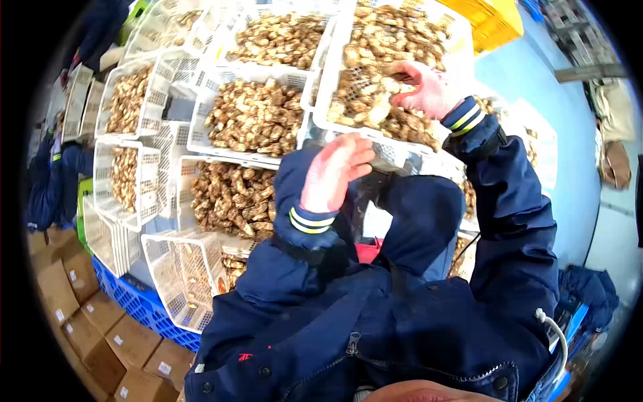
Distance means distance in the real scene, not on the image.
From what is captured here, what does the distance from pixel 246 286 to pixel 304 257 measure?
0.363 ft

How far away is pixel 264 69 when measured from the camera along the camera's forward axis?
24.79 inches

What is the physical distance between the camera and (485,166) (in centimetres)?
23.1

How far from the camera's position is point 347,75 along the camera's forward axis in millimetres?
462

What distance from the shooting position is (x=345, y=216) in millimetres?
440

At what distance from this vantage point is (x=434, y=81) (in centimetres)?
22.3

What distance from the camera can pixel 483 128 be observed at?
209 millimetres

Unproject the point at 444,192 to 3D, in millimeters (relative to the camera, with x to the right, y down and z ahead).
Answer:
(234, -18, 407)

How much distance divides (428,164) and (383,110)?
687 mm

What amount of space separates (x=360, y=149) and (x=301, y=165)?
111mm

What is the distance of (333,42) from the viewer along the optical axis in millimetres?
448

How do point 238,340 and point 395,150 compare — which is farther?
point 395,150

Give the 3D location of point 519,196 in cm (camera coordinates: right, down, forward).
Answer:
(24.6, -0.6, 19.6)

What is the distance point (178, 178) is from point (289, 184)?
616 millimetres

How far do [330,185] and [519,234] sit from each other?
0.949 feet

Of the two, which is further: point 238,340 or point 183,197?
point 183,197

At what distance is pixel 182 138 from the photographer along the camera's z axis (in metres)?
0.649

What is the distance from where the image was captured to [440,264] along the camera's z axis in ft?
1.387

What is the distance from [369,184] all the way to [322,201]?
64.8 cm

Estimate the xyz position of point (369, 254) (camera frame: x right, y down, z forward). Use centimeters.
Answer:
(11.9, 19.6, 73.7)
